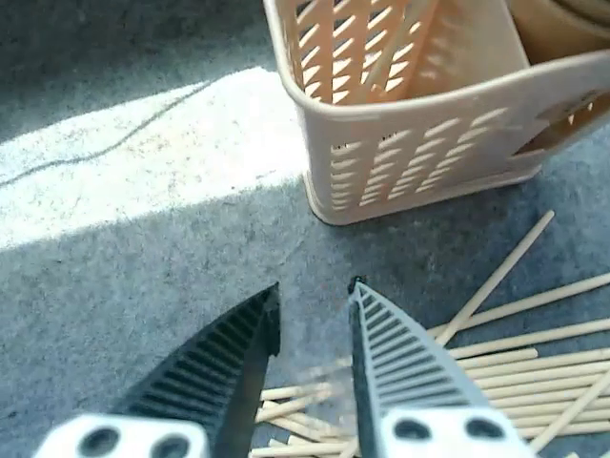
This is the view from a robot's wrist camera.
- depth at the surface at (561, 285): 10 inches
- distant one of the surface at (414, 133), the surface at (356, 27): The surface at (356, 27)
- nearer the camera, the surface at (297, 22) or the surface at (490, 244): The surface at (297, 22)
